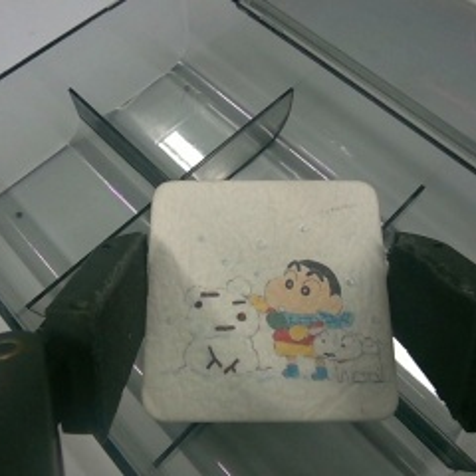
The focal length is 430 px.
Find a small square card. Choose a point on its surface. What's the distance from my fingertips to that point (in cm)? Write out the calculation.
Where the fingertips would meet: pixel (263, 262), depth: about 11.2 cm
Small square card: pixel (268, 344), depth: about 8.9 cm
Forward = object depth - fingertip depth = 8.9 - 11.2 = -2.3 cm
Right of the fingertips: about -0.1 cm
Down from the fingertips: about 1.6 cm
Total distance = sqrt(forward^2 + right^2 + down^2) = sqrt((-2.3)^2 + (-0.1)^2 + 1.6^2) = 2.8 cm
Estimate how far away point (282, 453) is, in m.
0.134
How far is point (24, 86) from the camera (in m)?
0.147
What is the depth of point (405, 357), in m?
0.144
